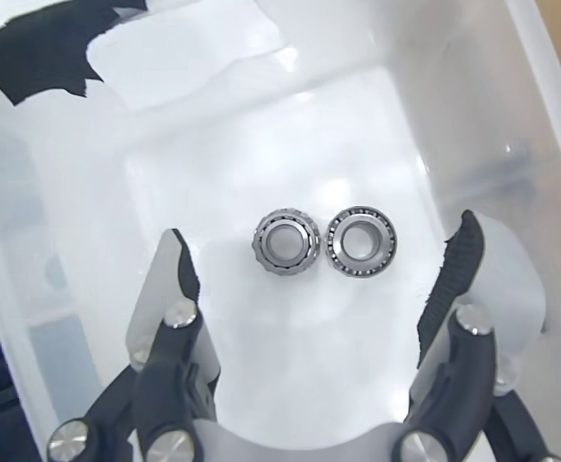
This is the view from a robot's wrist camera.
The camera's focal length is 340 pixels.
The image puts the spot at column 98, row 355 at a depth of 21.0 centimetres.
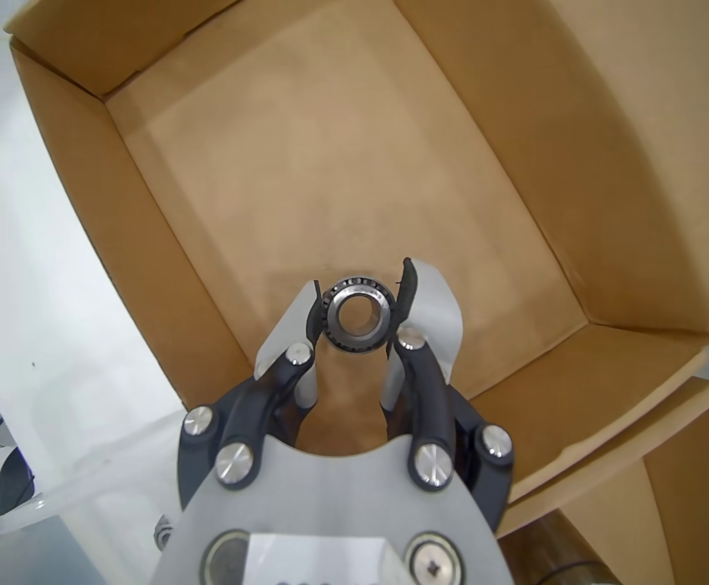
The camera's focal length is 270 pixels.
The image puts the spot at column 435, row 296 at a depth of 9.6 centimetres.
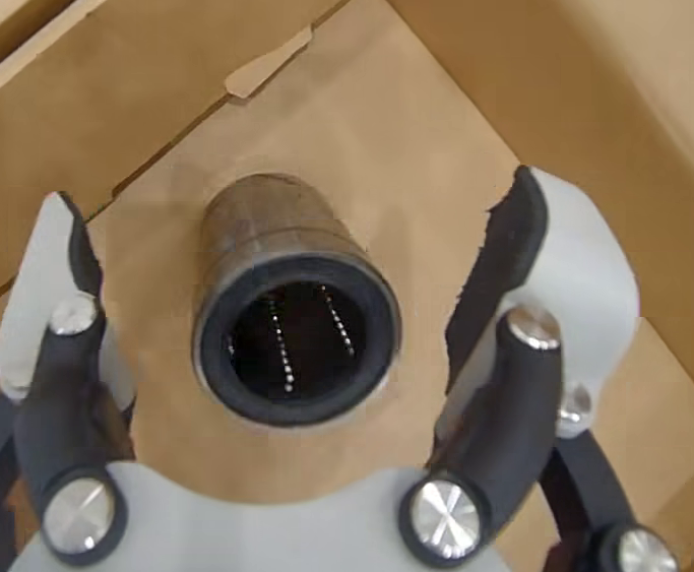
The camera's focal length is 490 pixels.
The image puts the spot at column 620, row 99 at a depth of 12.9 centimetres.
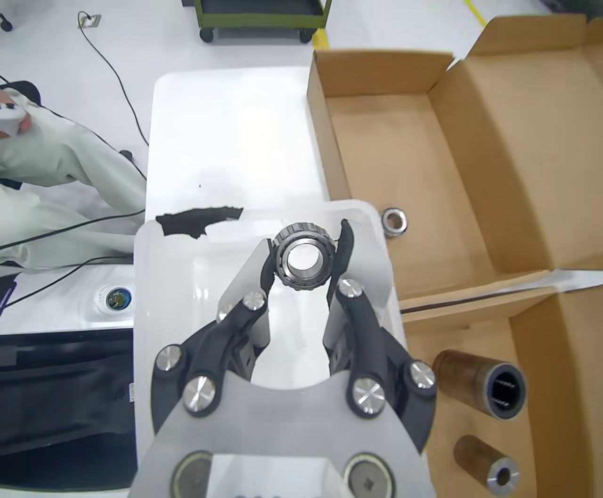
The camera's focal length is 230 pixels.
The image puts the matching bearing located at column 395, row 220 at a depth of 27.7 centimetres.
